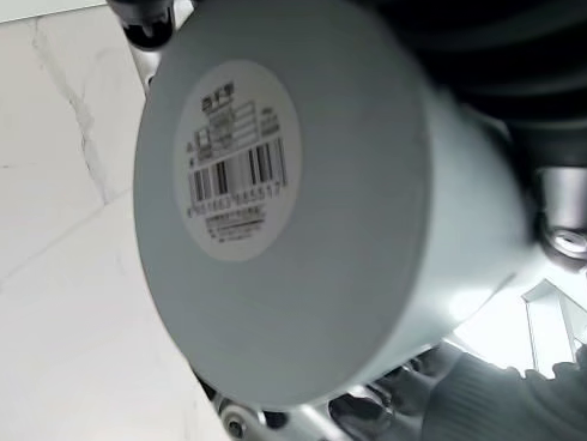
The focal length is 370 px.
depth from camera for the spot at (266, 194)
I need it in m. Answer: ~0.069 m
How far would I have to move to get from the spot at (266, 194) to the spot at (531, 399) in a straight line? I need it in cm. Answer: ~7.8 cm
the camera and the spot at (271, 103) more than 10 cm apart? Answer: no
